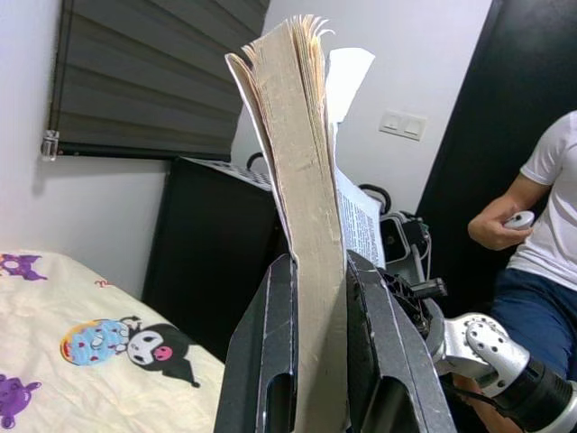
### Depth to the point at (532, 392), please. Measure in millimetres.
It's about 344 mm away.

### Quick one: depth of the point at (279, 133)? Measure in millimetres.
Depth: 109 mm.

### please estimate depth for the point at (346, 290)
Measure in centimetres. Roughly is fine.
Approximately 10 cm.

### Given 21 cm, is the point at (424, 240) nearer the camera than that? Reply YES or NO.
NO

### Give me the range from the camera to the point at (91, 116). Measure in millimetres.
Looks like 1008 mm.

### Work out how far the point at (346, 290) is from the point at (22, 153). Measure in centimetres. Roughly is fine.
About 108 cm, straight-line.

